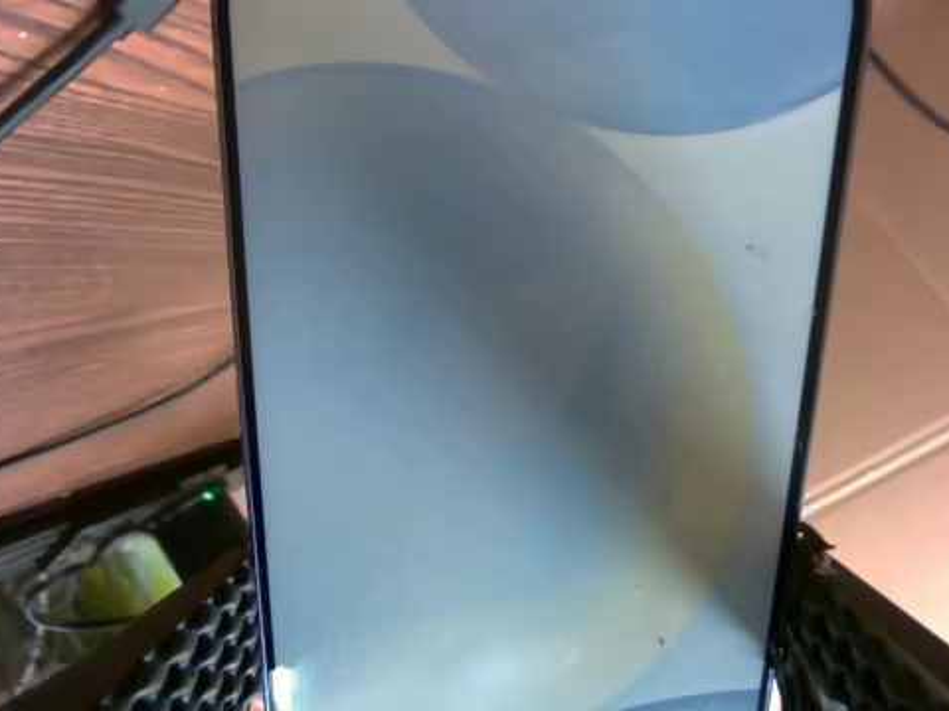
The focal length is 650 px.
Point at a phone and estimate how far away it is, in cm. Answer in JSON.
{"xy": [513, 395], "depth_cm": 8.1}
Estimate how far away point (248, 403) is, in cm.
8.2
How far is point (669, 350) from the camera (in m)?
0.079
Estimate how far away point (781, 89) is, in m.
0.072
